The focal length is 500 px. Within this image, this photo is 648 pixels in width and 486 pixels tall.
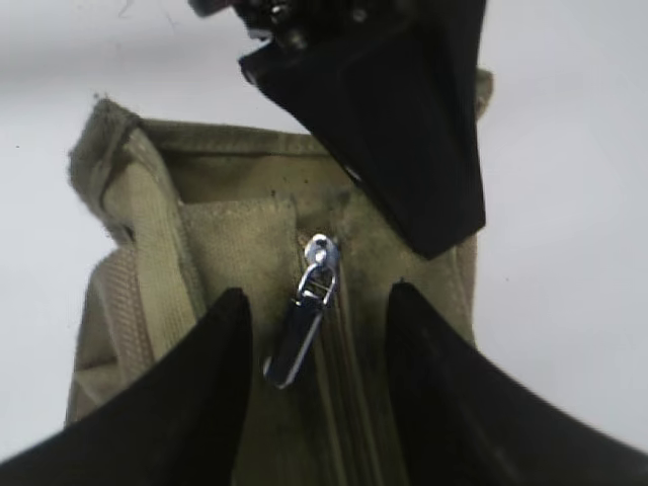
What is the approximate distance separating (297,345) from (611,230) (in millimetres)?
317

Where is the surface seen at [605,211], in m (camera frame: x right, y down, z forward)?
(0.201, -0.010, 0.360)

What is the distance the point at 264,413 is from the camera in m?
0.120

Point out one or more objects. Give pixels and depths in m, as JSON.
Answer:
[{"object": "zipper", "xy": [338, 424], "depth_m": 0.123}]

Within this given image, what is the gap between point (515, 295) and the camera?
12.88 inches

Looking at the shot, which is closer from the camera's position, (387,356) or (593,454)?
(593,454)

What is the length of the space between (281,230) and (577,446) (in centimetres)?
7.7

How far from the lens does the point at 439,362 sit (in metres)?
0.084

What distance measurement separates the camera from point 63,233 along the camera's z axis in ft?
0.969

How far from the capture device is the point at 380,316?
12.8 cm

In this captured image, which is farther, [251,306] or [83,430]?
[251,306]

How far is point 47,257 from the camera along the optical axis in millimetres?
289

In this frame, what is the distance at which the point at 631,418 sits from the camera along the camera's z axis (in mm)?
315

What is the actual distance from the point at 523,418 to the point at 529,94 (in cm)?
35.7

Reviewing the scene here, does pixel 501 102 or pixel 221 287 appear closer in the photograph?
pixel 221 287

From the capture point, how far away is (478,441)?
0.062 meters

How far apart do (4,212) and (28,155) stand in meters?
0.038

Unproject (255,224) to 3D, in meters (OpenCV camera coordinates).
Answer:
(-0.017, 0.000, 0.119)
